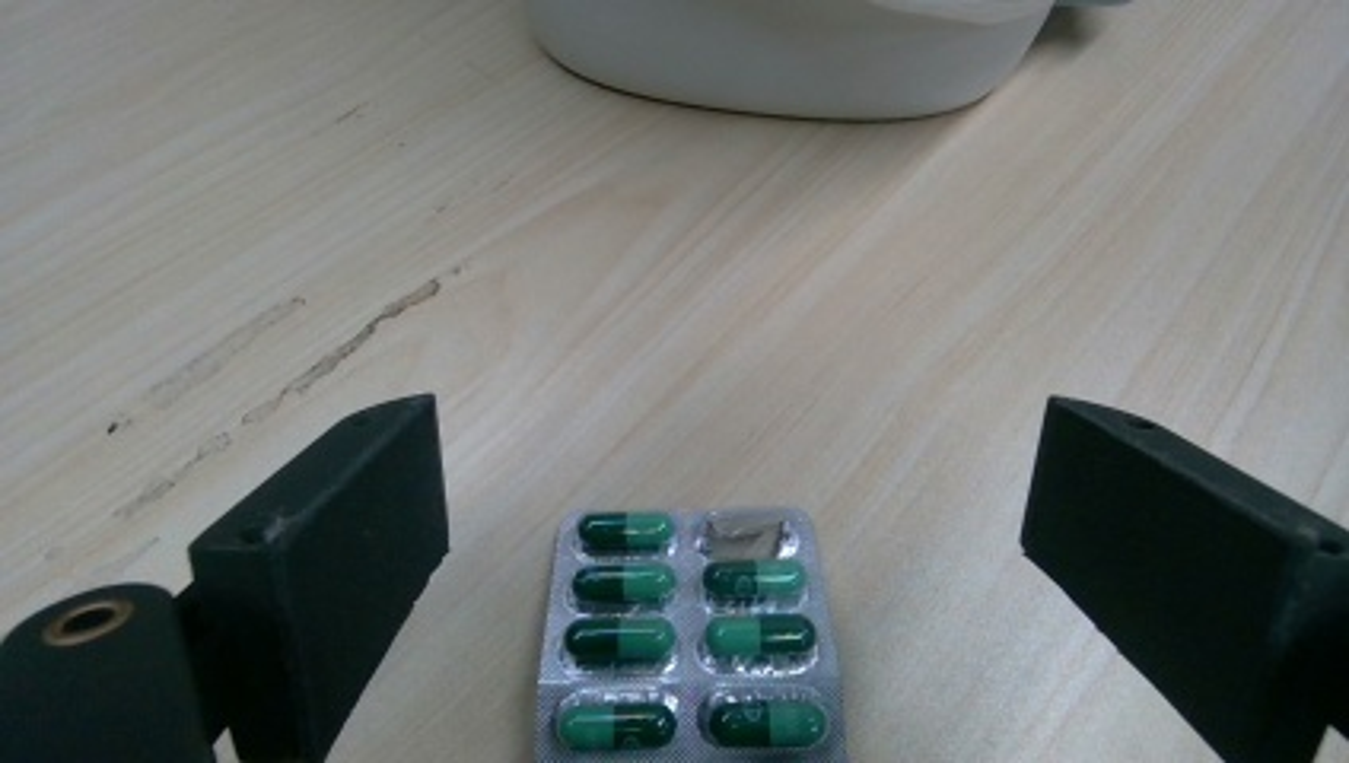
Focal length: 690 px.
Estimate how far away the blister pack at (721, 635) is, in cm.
13.8
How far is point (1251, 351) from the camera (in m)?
0.181
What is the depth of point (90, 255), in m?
0.200
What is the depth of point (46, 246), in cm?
20.3
